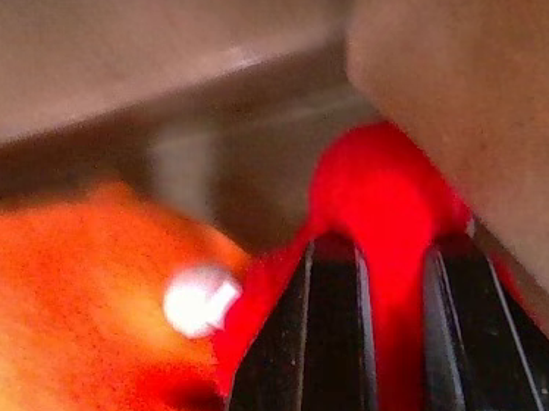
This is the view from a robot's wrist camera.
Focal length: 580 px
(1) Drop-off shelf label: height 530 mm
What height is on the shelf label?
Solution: 530 mm
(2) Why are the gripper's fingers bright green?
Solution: They aren't green; the gripper's fingers are black.
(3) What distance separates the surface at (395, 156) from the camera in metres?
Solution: It's 0.09 m away.
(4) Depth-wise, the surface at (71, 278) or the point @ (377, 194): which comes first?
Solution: The point @ (377, 194) is closest.
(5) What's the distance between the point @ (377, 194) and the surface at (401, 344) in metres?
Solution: About 0.02 m.
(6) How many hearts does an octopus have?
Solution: Three
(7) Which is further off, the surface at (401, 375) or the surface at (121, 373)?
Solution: The surface at (121, 373) is the more distant one.
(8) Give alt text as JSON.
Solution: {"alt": "Blurry close-up of a gripper's dark fingers against a bright red object, next to an orange one"}
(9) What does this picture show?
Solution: A blurry close-up of black gripper fingers at a bright red object, with something orange bearing a white spot beside it.
